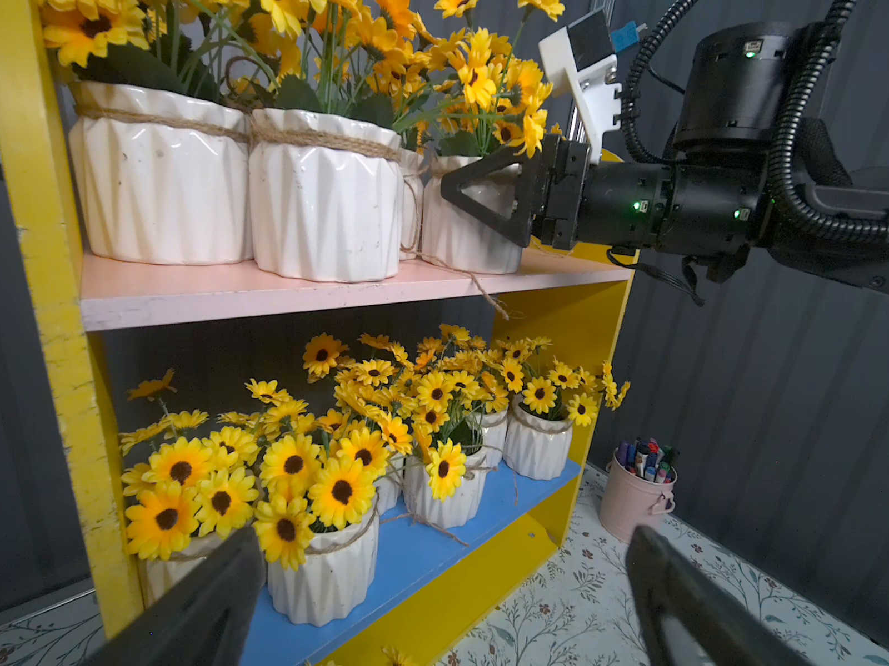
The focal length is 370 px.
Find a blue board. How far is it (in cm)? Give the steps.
Location: (418, 551)
Edges: (388, 523), (423, 587)
Size in the image = sqrt((423 - 388)^2 + (587 - 523)^2) = 73 px
Real size ≈ 7.0 cm
Depth = focal length * real size / size in the image = 370 * 7.0 / 73 = 35.5 cm
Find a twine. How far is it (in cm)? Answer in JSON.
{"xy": [88, 112], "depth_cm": 18.1}
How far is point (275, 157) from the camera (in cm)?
19.5
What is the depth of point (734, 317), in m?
0.633
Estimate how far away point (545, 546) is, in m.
0.566
